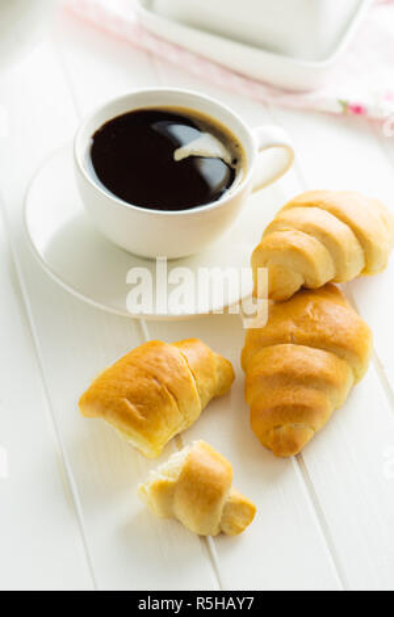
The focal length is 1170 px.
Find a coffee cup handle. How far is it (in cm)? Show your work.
Location: (272, 158)
Endpoints: (267, 185), (276, 126)
Size in pixels = sqrt((276 - 267)**2 + (185 - 126)**2) = 60 px
True size ~ 3.5 cm
Distance = focal length * true size / size in pixels = 1170 * 3.5 / 60 = 68.2 cm
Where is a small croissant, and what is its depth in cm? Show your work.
Location: (302, 366)
Endpoints: (267, 446), (338, 289)
Size in pixels = sqrt((338 - 267)**2 + (446 - 289)**2) = 172 px
True size ~ 8.9 cm
Distance = focal length * true size / size in pixels = 1170 * 8.9 / 172 = 60.5 cm
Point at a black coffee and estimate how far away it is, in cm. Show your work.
Location: (155, 163)
Endpoints: (89, 150), (238, 170)
Size in pixels = sqrt((238 - 89)**2 + (170 - 150)**2) = 150 px
True size ~ 8.2 cm
Distance = focal length * true size / size in pixels = 1170 * 8.2 / 150 = 64.0 cm
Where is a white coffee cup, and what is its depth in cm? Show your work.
Location: (181, 222)
Endpoints: (87, 206), (292, 146)
Size in pixels = sqrt((292 - 87)**2 + (206 - 146)**2) = 214 px
True size ~ 11.7 cm
Distance = focal length * true size / size in pixels = 1170 * 11.7 / 214 = 64.0 cm
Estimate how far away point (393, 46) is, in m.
0.833
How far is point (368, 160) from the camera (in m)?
0.771
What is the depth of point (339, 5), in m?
0.798
